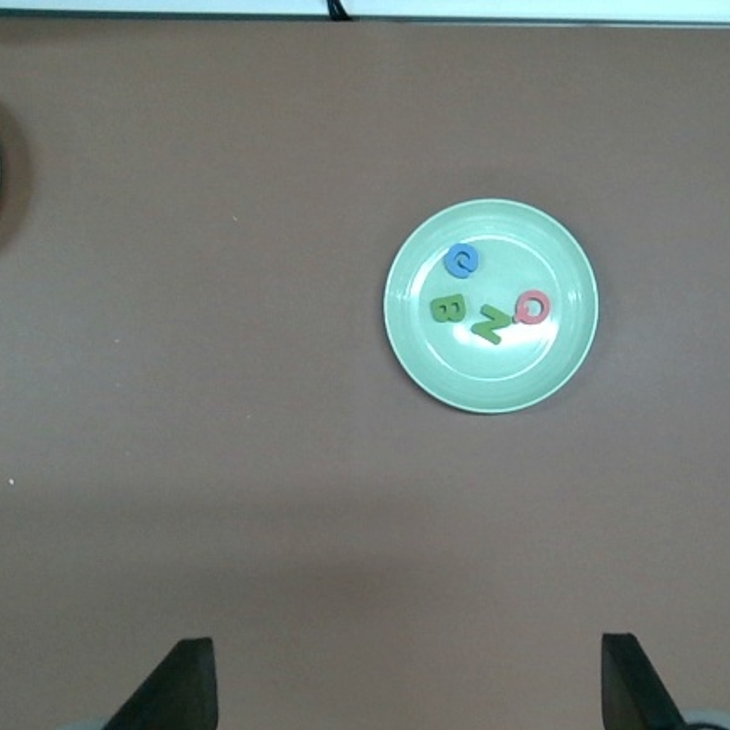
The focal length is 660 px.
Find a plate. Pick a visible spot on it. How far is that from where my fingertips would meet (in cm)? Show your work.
Where the fingertips would meet: at (408, 646), depth ≈ 16.4 cm
Plate: at (490, 294), depth ≈ 62.3 cm
Ahead = object depth - fingertip depth = 62.3 - 16.4 = 45.9 cm
Right of the fingertips ≈ 4.8 cm
Down from the fingertips ≈ -16.8 cm
Distance = √(ahead² + right² + down²) = √(45.9² + 4.8² + (-16.8)²) = 49.1 cm
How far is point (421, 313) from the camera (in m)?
0.622
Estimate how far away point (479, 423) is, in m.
0.628
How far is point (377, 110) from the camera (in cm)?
62.8
